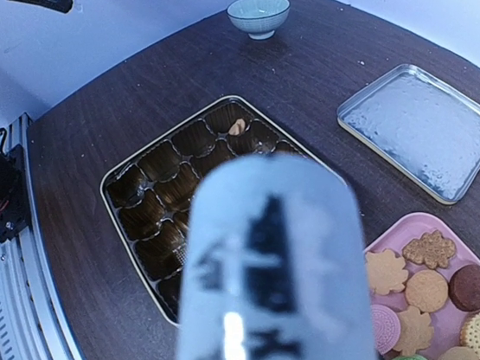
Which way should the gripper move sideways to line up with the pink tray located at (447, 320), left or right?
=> Right
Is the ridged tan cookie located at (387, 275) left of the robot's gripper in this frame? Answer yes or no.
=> No
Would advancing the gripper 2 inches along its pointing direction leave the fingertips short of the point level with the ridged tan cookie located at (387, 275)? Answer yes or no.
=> Yes
